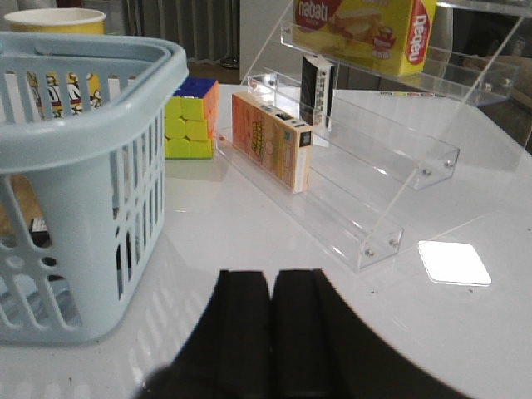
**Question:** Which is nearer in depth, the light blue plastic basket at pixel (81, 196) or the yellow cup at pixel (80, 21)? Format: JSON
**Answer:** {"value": "light blue plastic basket"}

